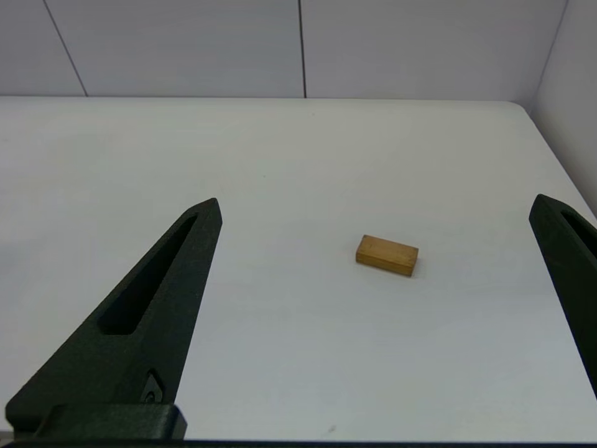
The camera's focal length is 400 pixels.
What's your best estimate of how long the rectangular slab is (mm)? roughly 55 millimetres
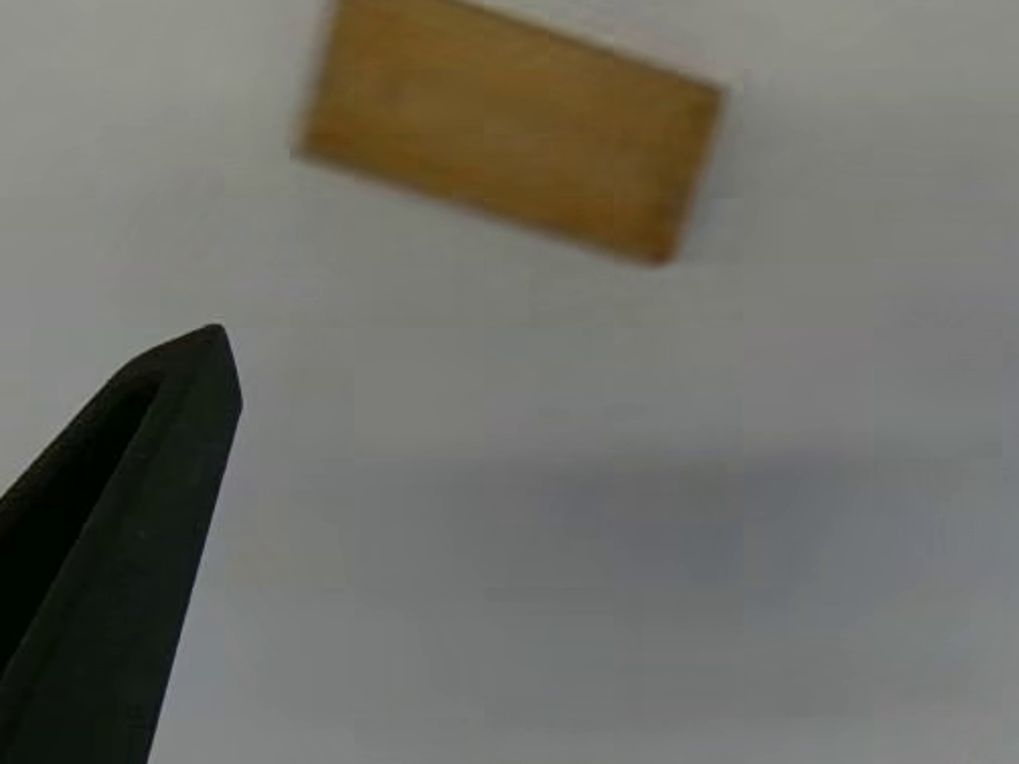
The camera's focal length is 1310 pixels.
What's your best estimate of how long the slab is (mm)? roughly 60 millimetres
